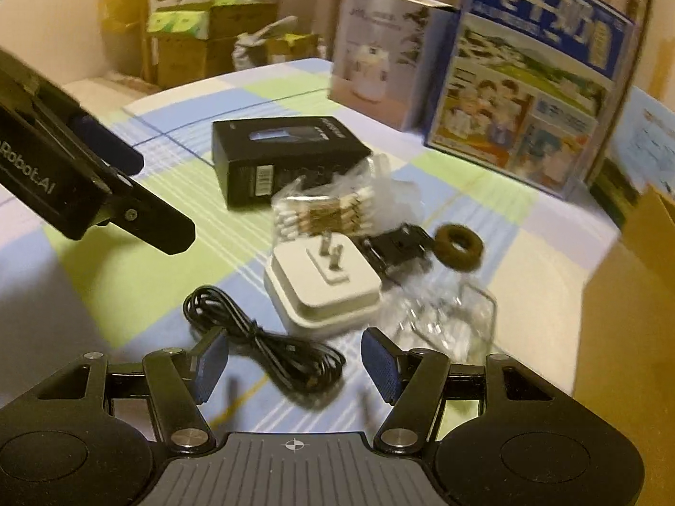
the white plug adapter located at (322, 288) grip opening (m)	0.066
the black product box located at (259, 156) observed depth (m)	0.271
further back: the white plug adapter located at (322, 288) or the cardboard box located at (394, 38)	cardboard box
